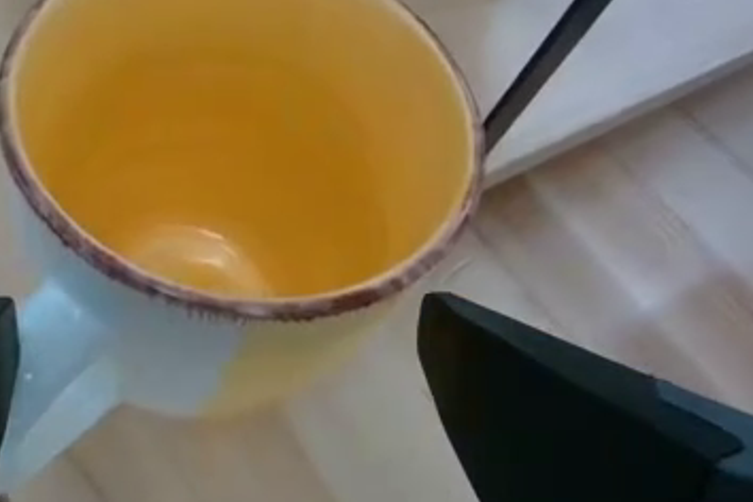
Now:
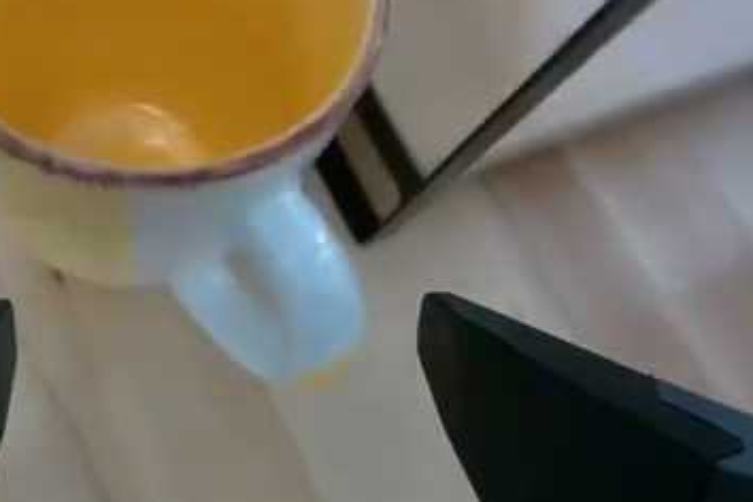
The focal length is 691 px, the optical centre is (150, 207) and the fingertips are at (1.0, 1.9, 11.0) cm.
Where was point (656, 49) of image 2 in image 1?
[595, 80]
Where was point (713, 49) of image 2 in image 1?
[644, 76]
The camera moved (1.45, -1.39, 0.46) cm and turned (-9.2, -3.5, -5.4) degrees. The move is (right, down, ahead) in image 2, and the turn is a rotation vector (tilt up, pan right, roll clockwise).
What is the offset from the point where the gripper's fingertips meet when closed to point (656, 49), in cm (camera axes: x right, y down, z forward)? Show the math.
Match in image 1: (595, 80)
Lens distortion: small
Corrected for the turn = (595, 80) rotated by (9.2, 3.5, 5.4) degrees = (693, 2)
Disparity in y = 2 - 49 = -47 px
Pixels from centre = 2 - 207 = -205 px
Depth = (focal length * move down - pixels from centre * move ahead) / disparity = (691 * (-1.39) - (-205) * 0.46) / (-47) = (-960.49 - (-94.3)) / (-47) = -866.19 / (-47) = 18.4 cm
Right of the camera = (x - centre x) * depth / focal length = (656 - 150) * 18.4 / 691 = 13.5 cm
Down from the camera = (y - centre y) * depth / focal length = (49 - 207) * 18.4 / 691 = -4.2 cm
From the fingertips = (right, down, depth) - fingertips = (13.5, -4.2, 18.4) - (1.0, 1.9, 11.0) = (12.5, -6.1, 7.4) cm
Is that point where the fingertips would close? no
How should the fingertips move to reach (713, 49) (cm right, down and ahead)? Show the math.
Match in image 1: (644, 76)
Lens distortion: small
Corrected for the turn = (644, 76) rotated by (9.2, 3.5, 5.4) degrees = (750, 2)
Disparity in y = 2 - 49 = -47 px
Pixels from centre = 2 - 207 = -205 px
Depth = (focal length * move down - pixels from centre * move ahead) / disparity = (691 * (-1.39) - (-205) * 0.46) / (-47) = (-960.49 - (-94.3)) / (-47) = -866.19 / (-47) = 18.4 cm
Right of the camera: about 15.2 cm
Down from the camera: about -4.2 cm
From the fingertips = (right, down, depth) - fingertips = (15.2, -4.2, 18.4) - (1.0, 1.9, 11.0) = (14.2, -6.1, 7.4) cm
Is that point where the fingertips would close? no
